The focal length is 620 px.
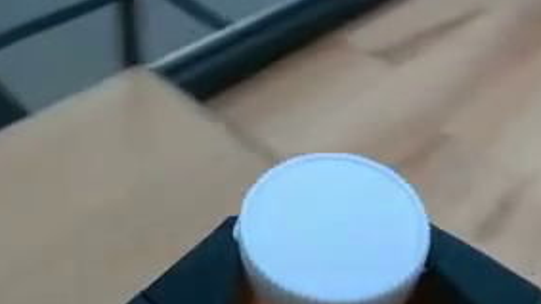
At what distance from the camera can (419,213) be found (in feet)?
0.290

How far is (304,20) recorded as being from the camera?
364mm

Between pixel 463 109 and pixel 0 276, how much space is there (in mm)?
243

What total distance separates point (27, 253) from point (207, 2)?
1901mm

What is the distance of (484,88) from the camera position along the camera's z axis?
348mm

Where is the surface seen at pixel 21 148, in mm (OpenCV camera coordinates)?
(-91, -1, 225)

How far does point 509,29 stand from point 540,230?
0.168 meters

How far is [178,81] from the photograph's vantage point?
1.000 feet

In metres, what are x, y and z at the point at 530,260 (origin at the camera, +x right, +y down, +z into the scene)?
(0.109, 0.045, 0.261)

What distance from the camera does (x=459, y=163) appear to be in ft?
0.990

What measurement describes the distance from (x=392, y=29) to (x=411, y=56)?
0.029 m

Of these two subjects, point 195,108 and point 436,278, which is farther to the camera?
point 195,108

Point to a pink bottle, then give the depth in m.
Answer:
[325,303], 0.079 m

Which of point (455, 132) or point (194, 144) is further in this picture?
point (455, 132)

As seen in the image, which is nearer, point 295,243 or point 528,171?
point 295,243

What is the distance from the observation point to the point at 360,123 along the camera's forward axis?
32.0 cm

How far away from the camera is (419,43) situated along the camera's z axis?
377 millimetres

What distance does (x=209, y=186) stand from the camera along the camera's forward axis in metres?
0.219
